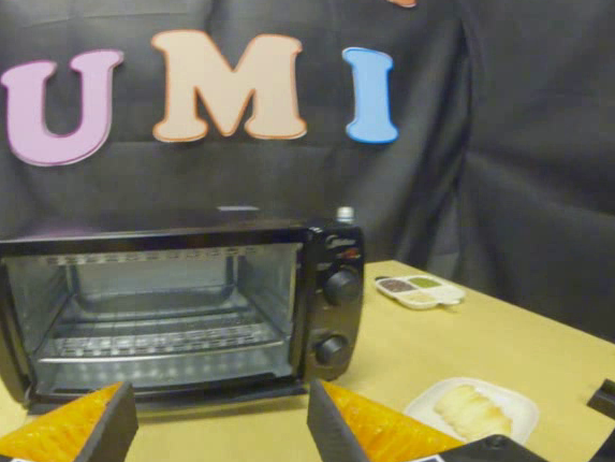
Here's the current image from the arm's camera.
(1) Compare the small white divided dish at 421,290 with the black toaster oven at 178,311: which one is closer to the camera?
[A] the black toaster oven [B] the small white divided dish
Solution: A
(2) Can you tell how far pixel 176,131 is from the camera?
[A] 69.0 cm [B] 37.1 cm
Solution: A
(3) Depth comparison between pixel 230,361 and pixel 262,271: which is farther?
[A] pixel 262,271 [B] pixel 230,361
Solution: A
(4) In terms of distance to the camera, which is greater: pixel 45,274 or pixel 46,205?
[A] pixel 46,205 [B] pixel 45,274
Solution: A
